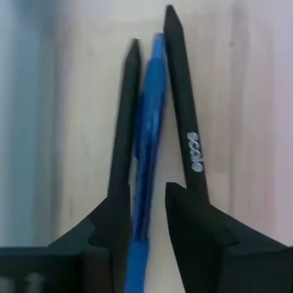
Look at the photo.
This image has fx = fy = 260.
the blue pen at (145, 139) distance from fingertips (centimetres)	2.6
